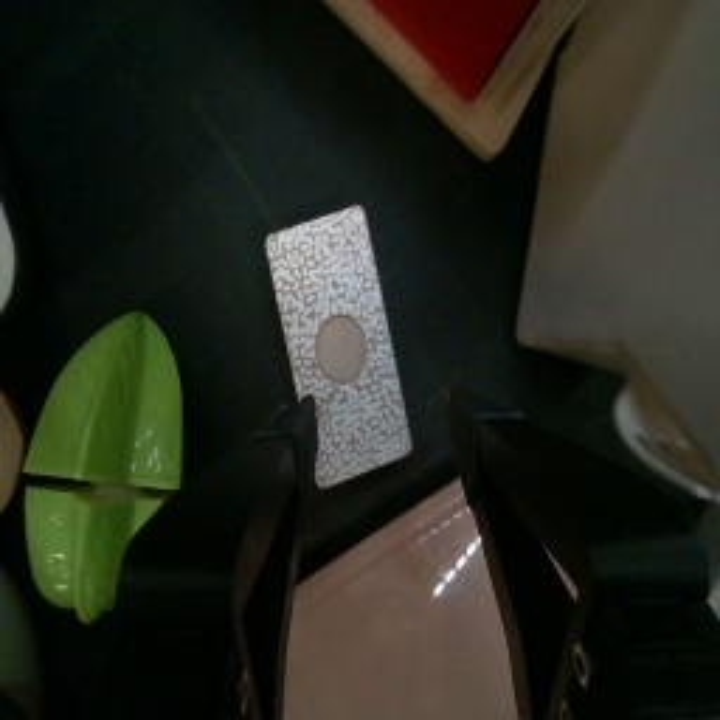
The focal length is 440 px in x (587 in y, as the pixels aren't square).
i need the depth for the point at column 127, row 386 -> About 13.9 centimetres
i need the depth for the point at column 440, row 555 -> About 17.9 centimetres
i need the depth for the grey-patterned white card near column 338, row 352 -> About 15.4 centimetres
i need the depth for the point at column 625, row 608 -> About 7.0 centimetres
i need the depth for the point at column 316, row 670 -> About 17.2 centimetres
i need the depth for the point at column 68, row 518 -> About 12.6 centimetres
